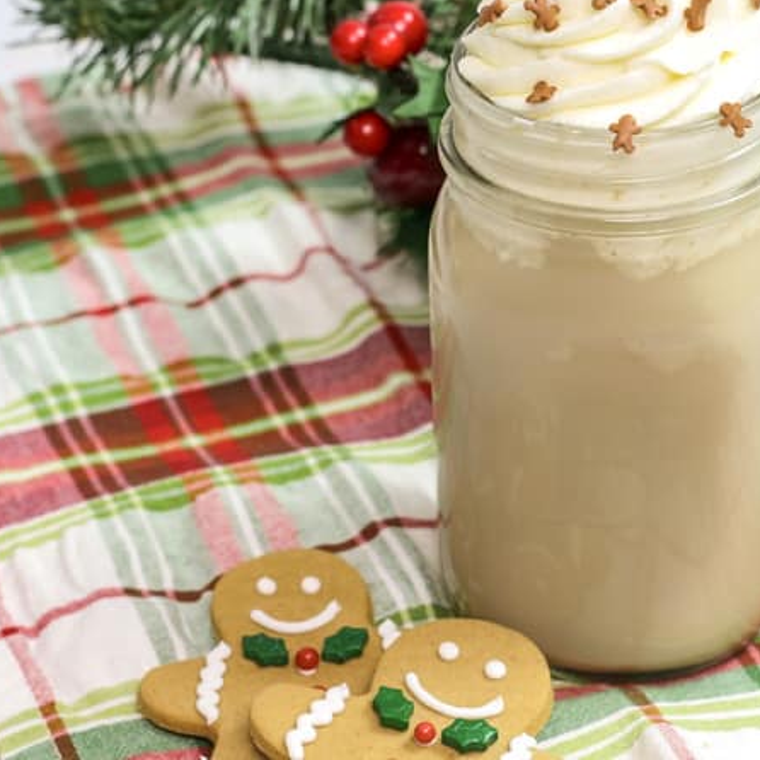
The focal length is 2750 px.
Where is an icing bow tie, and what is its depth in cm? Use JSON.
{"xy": [305, 655], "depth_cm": 60.0}
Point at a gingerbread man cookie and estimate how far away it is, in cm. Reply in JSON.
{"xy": [418, 701], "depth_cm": 58.4}
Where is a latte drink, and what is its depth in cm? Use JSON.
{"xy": [621, 300], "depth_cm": 55.2}
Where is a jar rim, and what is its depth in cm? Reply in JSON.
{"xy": [612, 174], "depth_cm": 54.1}
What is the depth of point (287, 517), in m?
0.66
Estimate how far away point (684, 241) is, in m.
0.55
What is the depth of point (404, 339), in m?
0.73
